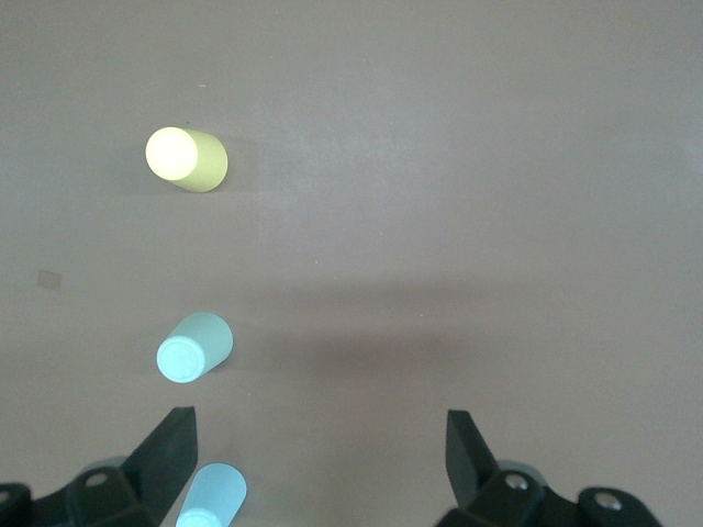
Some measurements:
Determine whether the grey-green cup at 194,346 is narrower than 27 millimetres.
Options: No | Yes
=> No
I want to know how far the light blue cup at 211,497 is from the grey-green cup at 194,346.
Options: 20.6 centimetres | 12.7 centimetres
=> 20.6 centimetres
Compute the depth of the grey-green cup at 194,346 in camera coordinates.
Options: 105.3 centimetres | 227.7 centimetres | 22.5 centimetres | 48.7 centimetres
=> 48.7 centimetres
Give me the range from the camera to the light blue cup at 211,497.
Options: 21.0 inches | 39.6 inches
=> 21.0 inches
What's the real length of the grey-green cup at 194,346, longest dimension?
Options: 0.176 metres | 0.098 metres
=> 0.098 metres
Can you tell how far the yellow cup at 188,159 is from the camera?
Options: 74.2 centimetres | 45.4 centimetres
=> 45.4 centimetres
